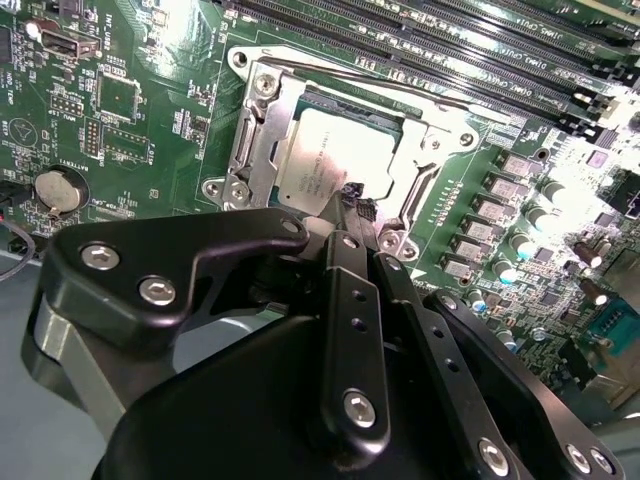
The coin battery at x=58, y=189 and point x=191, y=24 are 0.094 meters apart.
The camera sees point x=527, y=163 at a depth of 0.155 meters.
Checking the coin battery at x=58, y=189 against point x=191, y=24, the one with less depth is point x=191, y=24.
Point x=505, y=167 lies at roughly 0.156 meters from the camera.
